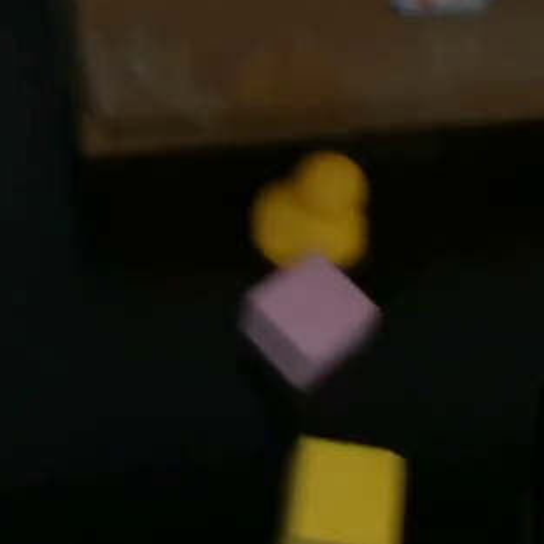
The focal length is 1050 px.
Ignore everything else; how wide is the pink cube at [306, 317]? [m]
I'd put it at 0.047 meters.

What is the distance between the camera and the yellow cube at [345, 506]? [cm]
37.9 centimeters.

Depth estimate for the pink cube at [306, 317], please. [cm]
Approximately 41.9 centimeters.

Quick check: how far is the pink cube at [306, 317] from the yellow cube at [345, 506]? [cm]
Best guess: 7.4 centimeters.

